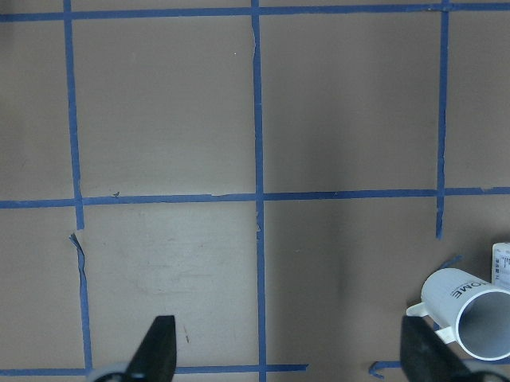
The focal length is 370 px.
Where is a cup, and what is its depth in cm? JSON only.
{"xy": [456, 313], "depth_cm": 41.3}
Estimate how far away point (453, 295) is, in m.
0.436
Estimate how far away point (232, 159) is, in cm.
48.9
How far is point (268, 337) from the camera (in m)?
0.510
